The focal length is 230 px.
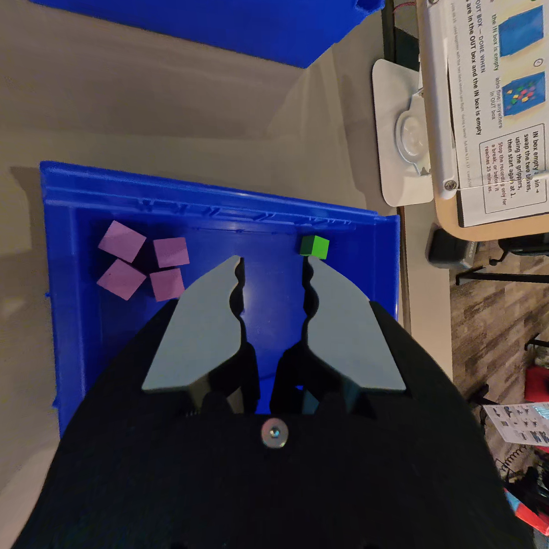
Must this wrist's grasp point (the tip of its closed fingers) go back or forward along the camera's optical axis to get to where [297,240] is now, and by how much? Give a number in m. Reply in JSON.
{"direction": "forward", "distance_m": 0.159}

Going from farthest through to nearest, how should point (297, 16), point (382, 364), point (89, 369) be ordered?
point (297, 16)
point (89, 369)
point (382, 364)

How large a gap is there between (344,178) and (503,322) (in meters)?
3.436

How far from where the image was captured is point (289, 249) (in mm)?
298

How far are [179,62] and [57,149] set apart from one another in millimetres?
140

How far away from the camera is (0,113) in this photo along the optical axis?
16.8 cm

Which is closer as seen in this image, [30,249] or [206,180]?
[30,249]

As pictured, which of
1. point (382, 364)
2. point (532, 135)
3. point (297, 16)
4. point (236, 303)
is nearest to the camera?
point (382, 364)

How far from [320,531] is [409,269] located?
471mm

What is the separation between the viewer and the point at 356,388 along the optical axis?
6.3cm

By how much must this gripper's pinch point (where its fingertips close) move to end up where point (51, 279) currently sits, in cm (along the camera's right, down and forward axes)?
(-14.5, 1.2, 0.5)

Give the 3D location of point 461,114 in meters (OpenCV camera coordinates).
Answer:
(0.215, -0.184, 0.265)

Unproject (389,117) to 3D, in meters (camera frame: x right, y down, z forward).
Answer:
(0.189, -0.258, 0.378)

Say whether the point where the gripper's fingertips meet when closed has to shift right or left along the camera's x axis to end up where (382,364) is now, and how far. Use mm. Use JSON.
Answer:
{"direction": "right", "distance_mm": 33}

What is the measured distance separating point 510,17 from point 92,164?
425 millimetres

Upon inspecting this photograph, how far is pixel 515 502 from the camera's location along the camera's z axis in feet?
4.036

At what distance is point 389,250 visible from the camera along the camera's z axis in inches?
9.93

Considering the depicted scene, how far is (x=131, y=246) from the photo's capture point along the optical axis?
19.1 centimetres

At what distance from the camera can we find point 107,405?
5.8 cm

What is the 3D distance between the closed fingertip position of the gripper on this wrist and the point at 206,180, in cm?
15.2

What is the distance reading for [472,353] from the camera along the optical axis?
2.222m

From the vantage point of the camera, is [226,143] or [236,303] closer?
[236,303]

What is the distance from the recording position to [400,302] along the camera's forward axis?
426mm

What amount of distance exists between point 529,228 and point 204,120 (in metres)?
0.387

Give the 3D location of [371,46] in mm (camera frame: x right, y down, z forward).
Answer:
(150, -351, 354)

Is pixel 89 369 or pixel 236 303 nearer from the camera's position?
pixel 236 303

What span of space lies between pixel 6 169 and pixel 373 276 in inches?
13.36
